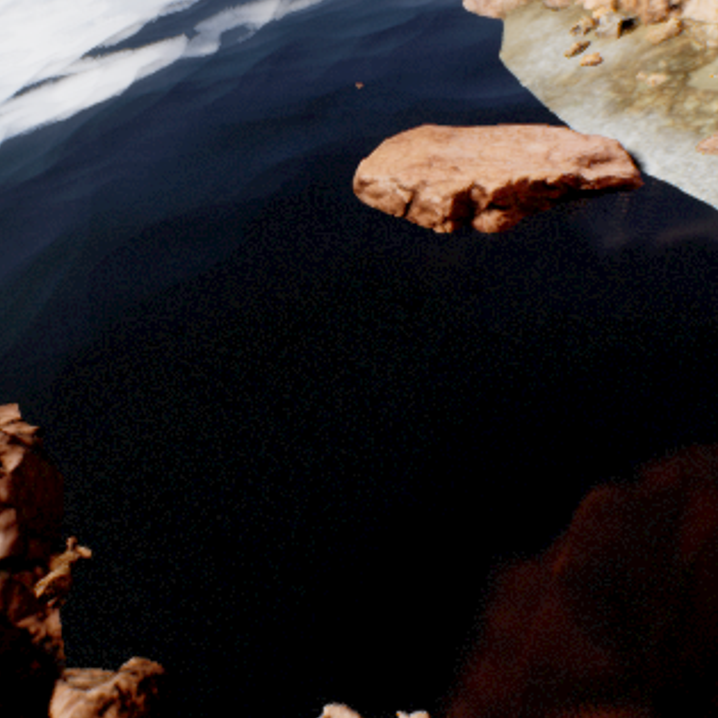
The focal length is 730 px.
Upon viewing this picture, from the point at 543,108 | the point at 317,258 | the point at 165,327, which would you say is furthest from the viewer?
the point at 543,108

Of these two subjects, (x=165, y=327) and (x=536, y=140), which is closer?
(x=165, y=327)

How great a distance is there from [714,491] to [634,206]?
6098mm

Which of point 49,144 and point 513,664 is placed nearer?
point 513,664

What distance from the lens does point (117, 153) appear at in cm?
1947

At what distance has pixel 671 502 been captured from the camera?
9579 millimetres

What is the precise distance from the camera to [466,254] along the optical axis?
1363 centimetres

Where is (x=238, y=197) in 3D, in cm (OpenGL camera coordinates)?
(-283, 383, -1647)

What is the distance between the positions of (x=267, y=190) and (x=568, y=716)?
465 inches

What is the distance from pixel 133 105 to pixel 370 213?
11.4 m

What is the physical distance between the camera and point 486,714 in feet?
26.8

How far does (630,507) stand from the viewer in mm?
9593

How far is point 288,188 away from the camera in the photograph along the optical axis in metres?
16.4

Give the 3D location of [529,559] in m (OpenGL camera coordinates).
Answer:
(1.84, -2.17, -9.26)

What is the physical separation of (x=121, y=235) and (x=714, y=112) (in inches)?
487

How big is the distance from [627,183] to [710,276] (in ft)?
8.81

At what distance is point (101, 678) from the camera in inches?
342

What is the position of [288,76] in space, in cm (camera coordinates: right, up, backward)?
(-217, 880, -2150)

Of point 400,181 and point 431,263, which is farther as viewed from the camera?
point 400,181

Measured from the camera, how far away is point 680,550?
30.1 feet

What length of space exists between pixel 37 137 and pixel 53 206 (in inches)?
210

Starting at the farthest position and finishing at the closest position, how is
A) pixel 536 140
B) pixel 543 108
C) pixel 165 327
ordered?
pixel 543 108, pixel 536 140, pixel 165 327

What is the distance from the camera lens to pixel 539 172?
13988mm
